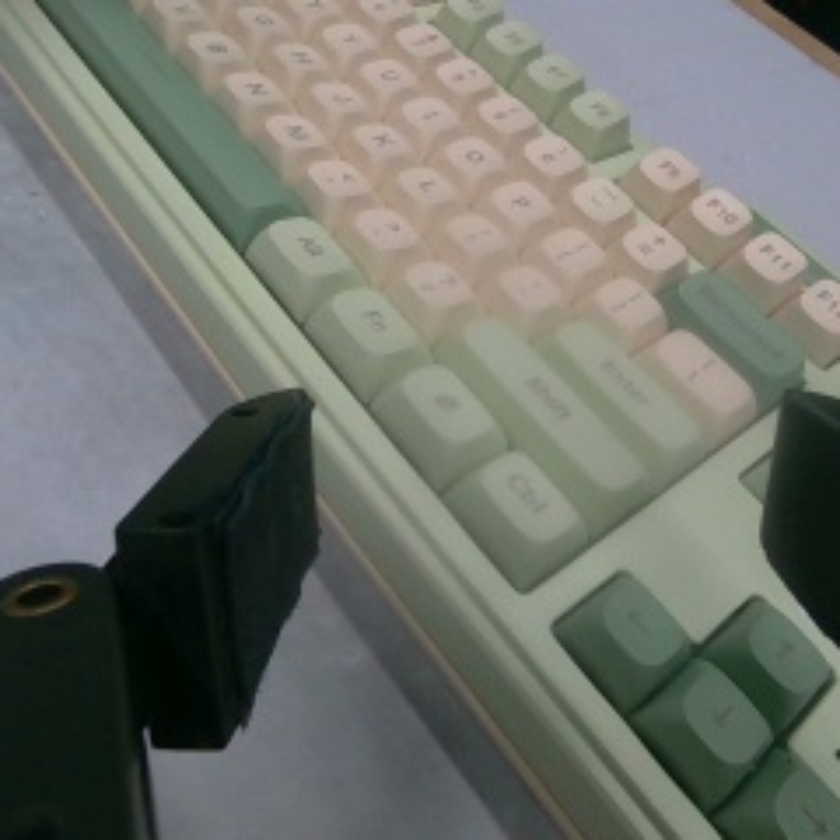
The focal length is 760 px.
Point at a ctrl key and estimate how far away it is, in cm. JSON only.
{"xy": [512, 505], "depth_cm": 13.5}
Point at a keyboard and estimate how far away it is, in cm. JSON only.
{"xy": [435, 253], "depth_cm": 17.6}
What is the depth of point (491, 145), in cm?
20.4
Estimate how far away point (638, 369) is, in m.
0.164
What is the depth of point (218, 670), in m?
0.070
